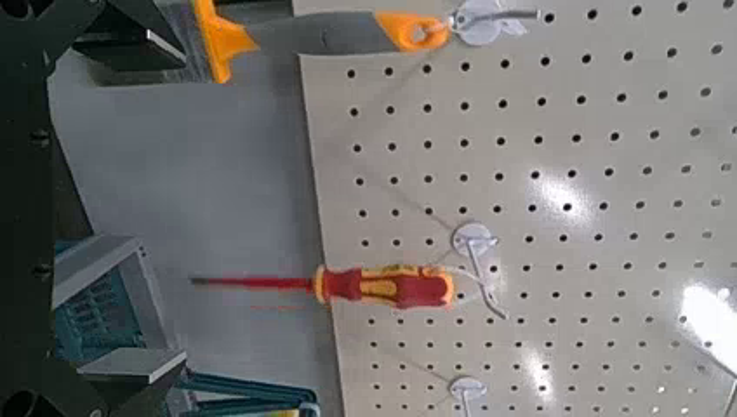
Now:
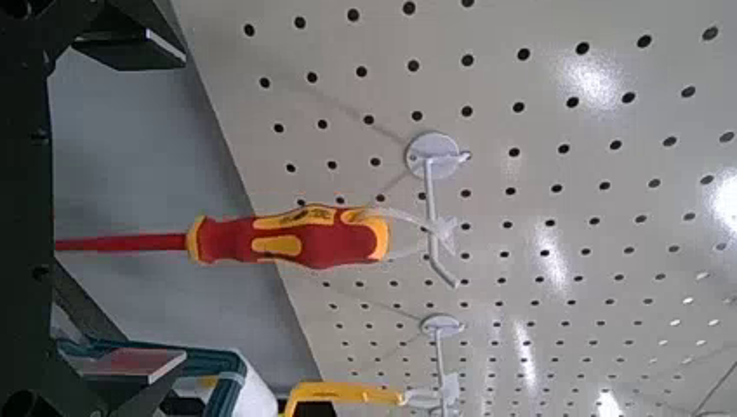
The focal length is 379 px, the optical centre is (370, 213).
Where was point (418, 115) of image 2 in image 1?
[463, 210]
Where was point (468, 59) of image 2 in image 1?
[499, 176]
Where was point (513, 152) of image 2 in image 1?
[528, 238]
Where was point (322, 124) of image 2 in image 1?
[395, 212]
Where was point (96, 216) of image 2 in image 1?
[181, 277]
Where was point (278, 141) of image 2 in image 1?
[361, 223]
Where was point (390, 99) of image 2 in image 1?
[445, 198]
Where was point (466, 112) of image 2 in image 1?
[496, 209]
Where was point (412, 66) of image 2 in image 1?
[462, 178]
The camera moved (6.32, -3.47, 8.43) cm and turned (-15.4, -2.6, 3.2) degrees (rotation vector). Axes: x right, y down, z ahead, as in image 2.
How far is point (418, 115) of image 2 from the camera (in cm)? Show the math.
Same point in image 1: (463, 210)
Lens distortion: small
With the camera's turn undone = (463, 210) rotated by (15.4, 2.6, -3.2) degrees = (483, 99)
Shift in x = 483 - 418 = 65 px
Pixels from centre = 483 - 370 = 113 px
Depth = (focal length · move right - pixels from centre · move ahead) / shift = (379 · 6.32 - 113 · 8.43) / 65 = (2395.28 - 952.59) / 65 = 1442.69 / 65 = 22.2 cm
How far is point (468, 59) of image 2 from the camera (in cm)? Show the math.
Same point in image 1: (499, 176)
Lens distortion: small
With the camera's turn undone = (499, 176) rotated by (15.4, 2.6, -3.2) degrees = (523, 58)
Shift in x = 523 - 468 = 55 px
Pixels from centre = 523 - 370 = 153 px
Depth = (focal length · move right - pixels from centre · move ahead) / shift = (379 · 6.32 - 153 · 8.43) / 55 = (2395.28 - 1289.79) / 55 = 1105.49 / 55 = 20.1 cm
